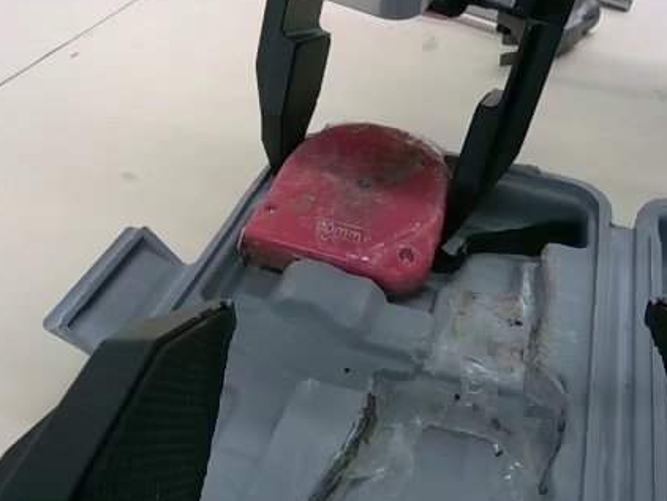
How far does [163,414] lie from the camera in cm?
7.3

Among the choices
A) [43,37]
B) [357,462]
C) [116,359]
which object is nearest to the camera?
[116,359]

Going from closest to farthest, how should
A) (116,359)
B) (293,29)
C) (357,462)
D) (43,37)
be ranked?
(116,359)
(357,462)
(293,29)
(43,37)

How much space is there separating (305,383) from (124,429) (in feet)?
0.340

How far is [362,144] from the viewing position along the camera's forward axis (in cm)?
21.2

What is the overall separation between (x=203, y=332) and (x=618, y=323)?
12.5 cm

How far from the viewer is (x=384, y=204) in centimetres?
19.5

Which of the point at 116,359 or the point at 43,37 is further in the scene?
the point at 43,37

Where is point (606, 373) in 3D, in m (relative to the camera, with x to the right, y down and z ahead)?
(0.070, 0.032, 0.154)

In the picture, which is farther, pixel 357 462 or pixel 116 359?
pixel 357 462

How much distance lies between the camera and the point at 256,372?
0.174 m

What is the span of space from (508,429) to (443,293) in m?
0.047

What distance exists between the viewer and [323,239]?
18.8 centimetres

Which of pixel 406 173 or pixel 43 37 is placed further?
pixel 43 37

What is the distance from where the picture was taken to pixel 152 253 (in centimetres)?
18.5

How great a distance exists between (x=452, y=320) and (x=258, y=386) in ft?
0.192

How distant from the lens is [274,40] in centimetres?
19.9

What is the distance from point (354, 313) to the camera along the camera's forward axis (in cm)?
17.7

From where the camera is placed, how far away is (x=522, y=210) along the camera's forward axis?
0.701 feet

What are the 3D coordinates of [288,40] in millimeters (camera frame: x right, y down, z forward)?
(-14, -65, 197)

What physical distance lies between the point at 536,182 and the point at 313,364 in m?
0.100

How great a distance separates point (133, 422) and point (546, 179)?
0.178 m

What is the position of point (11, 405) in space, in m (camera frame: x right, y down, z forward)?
(-0.093, 0.045, 0.189)
